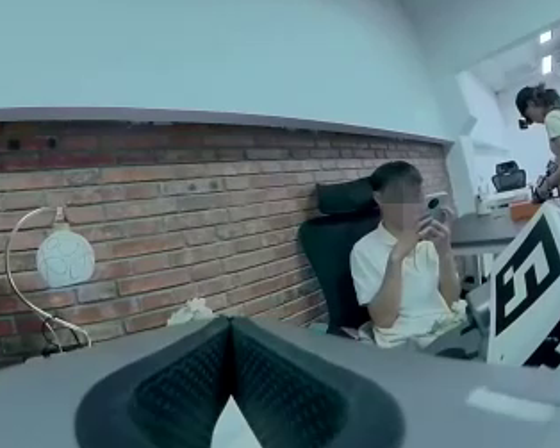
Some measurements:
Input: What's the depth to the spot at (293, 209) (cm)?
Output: 120.4 centimetres
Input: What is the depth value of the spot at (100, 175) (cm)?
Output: 71.8 centimetres
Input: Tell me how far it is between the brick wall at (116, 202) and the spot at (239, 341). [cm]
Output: 82.0 centimetres
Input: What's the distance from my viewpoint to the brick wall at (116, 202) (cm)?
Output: 74.8 centimetres
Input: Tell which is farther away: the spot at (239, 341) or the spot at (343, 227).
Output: The spot at (343, 227)
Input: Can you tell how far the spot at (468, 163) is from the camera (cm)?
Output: 243.1 centimetres
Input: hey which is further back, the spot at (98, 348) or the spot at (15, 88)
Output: The spot at (15, 88)
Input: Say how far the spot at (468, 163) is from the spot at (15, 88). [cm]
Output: 326.0 centimetres
